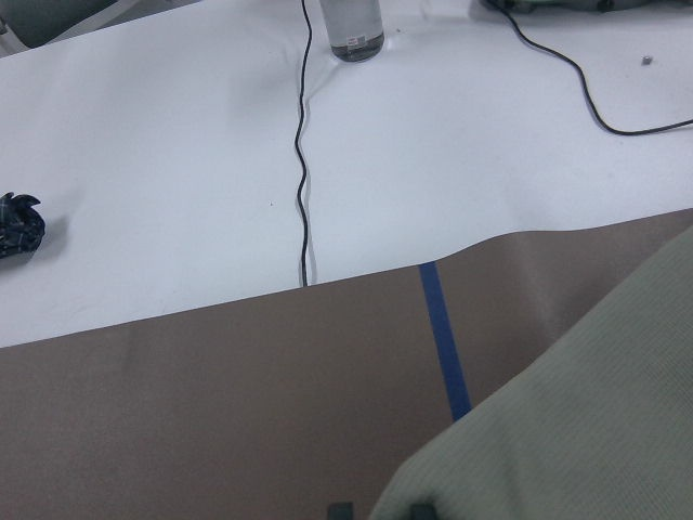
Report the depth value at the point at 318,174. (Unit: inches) approximately 20.7 in
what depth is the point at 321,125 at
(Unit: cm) approximately 57.4 cm
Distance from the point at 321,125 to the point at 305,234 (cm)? approximately 16.3 cm
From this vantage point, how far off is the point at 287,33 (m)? approximately 0.712 m
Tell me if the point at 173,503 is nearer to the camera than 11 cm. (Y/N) N
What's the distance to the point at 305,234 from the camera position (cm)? approximately 47.7 cm
